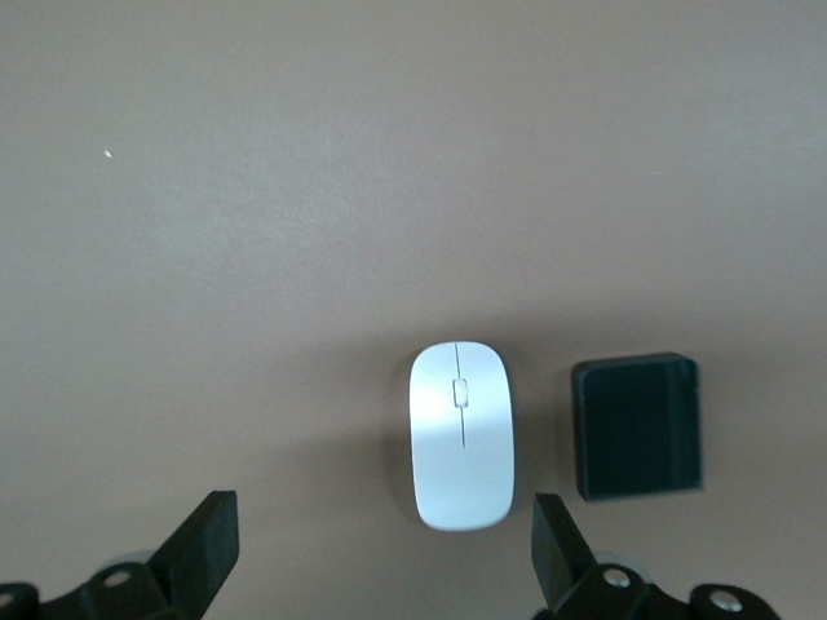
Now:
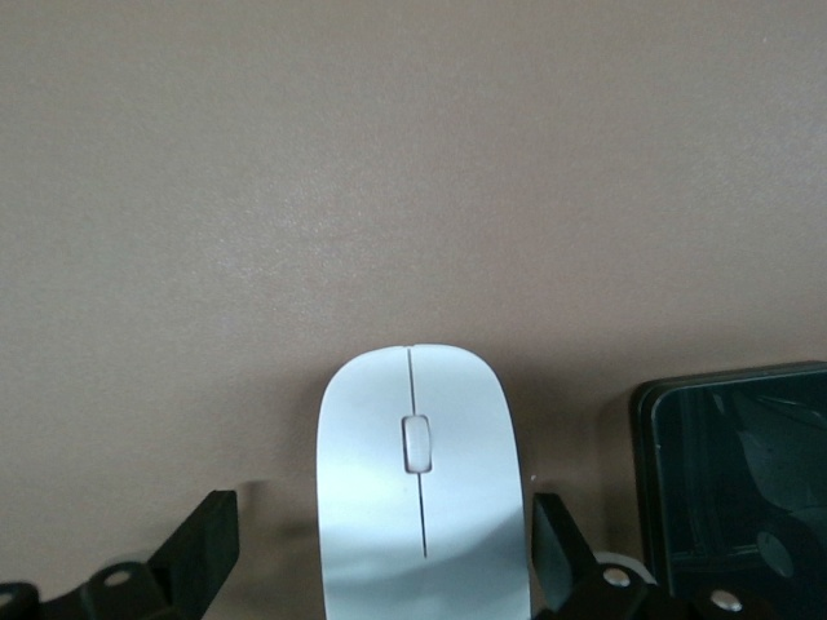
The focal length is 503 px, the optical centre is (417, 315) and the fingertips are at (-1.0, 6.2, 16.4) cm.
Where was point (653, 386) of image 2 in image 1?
[583, 365]
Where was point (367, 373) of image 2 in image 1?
[434, 357]
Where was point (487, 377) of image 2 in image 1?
[496, 361]
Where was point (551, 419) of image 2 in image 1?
[528, 381]
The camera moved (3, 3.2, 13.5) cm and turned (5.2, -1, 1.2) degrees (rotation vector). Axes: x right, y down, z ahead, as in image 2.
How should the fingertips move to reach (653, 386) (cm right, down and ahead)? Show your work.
In image 1: (583, 365)
Lens distortion: small
Corrected for the turn = (583, 365) rotated by (-5.2, 1, -1.2) degrees = (597, 408)
Parallax in x = 597 - 653 = -56 px
Pixels from centre = 597 - 417 = 180 px
Depth = (focal length * move right - pixels from centre * move ahead) / parallax = (503 * 3 - 180 * 13.5) / (-56) = (1509 - 2430) / (-56) = -921 / (-56) = 16.4 cm
Right of the camera = (x - centre x) * depth / focal length = (653 - 417) * 16.4 / 503 = 7.7 cm
Down from the camera = (y - centre y) * depth / focal length = (386 - 315) * 16.4 / 503 = 2.3 cm
Offset = (right, down, depth) - fingertips = (7.7, 2.3, 16.4) - (-1.0, 6.2, 16.4) = (8.7, -3.9, 0.0) cm
Between the fingers? no
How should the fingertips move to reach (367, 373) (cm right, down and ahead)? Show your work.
In image 1: (434, 357)
Lens distortion: small
Corrected for the turn = (434, 357) rotated by (-5.2, 1, -1.2) degrees = (444, 403)
Parallax in x = 444 - 367 = 77 px
Pixels from centre = 444 - 417 = 27 px
Depth = (focal length * move right - pixels from centre * move ahead) / parallax = (503 * 3 - 27 * 13.5) / 77 = (1509 - 364.5) / 77 = 1144.5 / 77 = 14.9 cm
Right of the camera = (x - centre x) * depth / focal length = (367 - 417) * 14.9 / 503 = -1.5 cm
Down from the camera = (y - centre y) * depth / focal length = (373 - 315) * 14.9 / 503 = 1.7 cm
Offset = (right, down, depth) - fingertips = (-1.5, 1.7, 14.9) - (-1.0, 6.2, 16.4) = (-0.5, -4.5, -1.5) cm
Between the fingers? no
